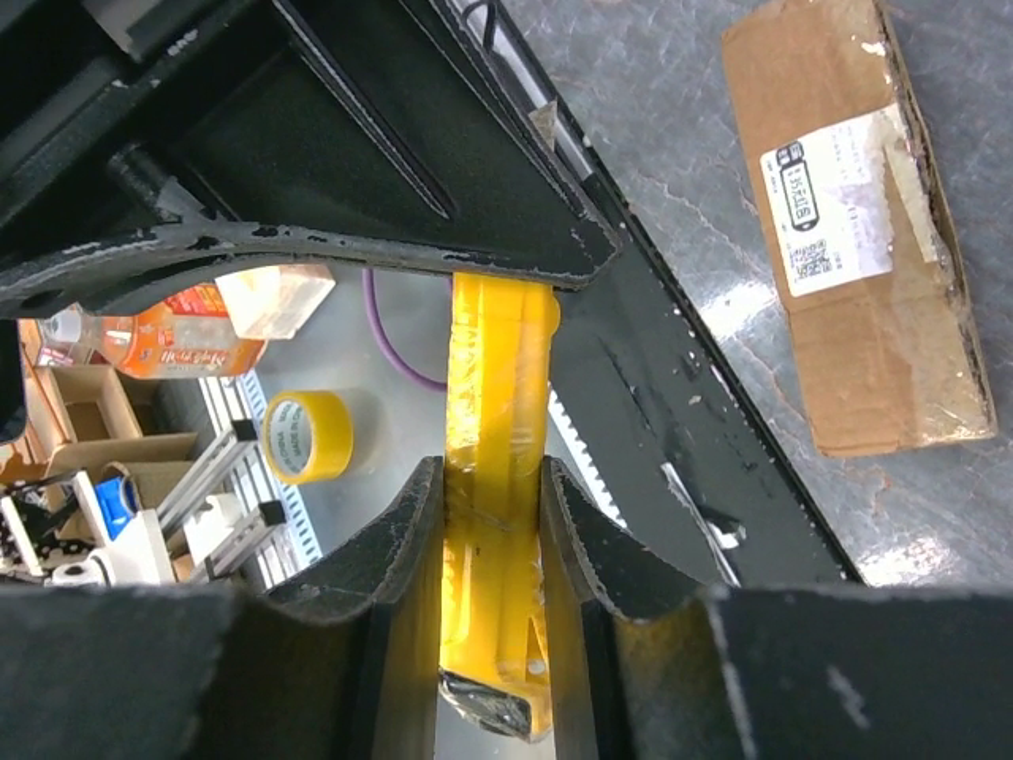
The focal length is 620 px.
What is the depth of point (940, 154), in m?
0.330
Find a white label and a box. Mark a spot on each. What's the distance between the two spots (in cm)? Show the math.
White label: pixel (825, 178), depth ≈ 29.5 cm
Box: pixel (857, 222), depth ≈ 28.8 cm
Difference in the image plane ≈ 2.6 cm
Depth difference = 29.5 - 28.8 = 0.7 cm
Distance = sqrt(difference in the image plane^2 + depth difference^2) = sqrt(2.6^2 + 0.7^2) = 2.7 cm
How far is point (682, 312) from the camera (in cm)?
42.8
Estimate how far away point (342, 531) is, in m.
0.649
